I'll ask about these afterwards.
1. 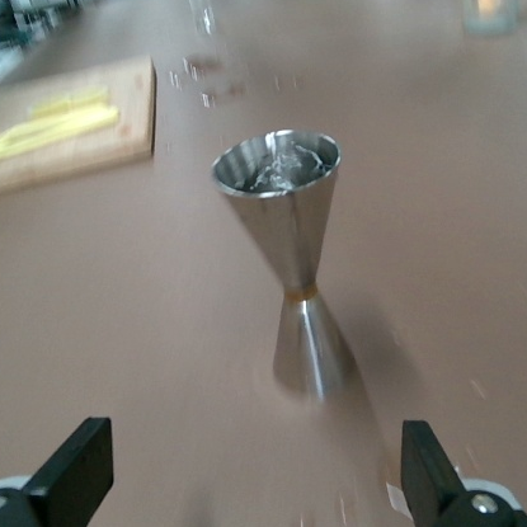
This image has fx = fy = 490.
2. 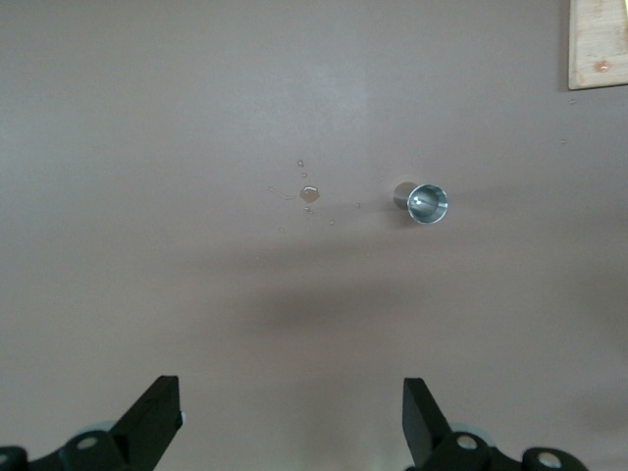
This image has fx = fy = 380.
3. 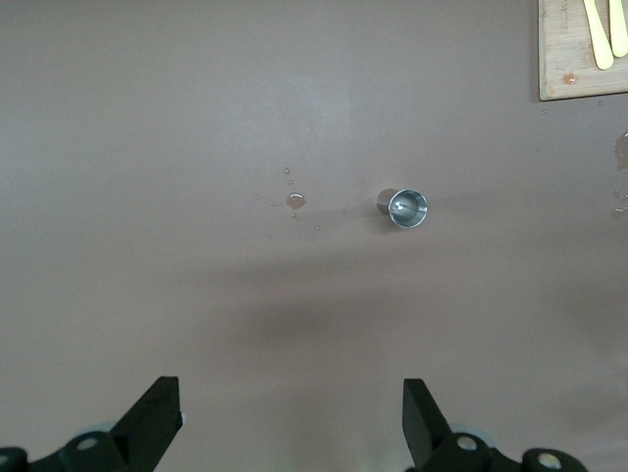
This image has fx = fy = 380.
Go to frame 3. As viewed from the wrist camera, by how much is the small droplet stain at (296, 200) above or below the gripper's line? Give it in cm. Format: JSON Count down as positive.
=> {"down_cm": -8.5}
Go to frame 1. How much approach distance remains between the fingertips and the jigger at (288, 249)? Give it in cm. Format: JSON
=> {"answer_cm": 2.8}
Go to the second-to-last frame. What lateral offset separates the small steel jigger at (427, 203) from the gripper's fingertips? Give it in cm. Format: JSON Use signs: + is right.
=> {"right_cm": 14.9}
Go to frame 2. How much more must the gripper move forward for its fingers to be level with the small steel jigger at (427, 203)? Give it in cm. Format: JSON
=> {"answer_cm": 32.5}
